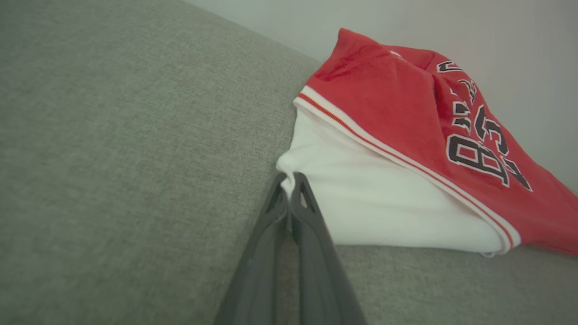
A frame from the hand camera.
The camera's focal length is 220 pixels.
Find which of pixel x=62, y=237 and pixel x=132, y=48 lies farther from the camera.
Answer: Farther: pixel x=132, y=48
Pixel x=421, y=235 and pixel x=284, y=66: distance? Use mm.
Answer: Straight line: 138 millimeters.
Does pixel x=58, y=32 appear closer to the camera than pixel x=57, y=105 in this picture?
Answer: no
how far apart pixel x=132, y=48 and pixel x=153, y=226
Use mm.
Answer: 104 millimeters
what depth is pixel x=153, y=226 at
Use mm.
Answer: Maybe 75 millimeters.
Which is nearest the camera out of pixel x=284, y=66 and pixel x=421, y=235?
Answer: Looks like pixel x=421, y=235.
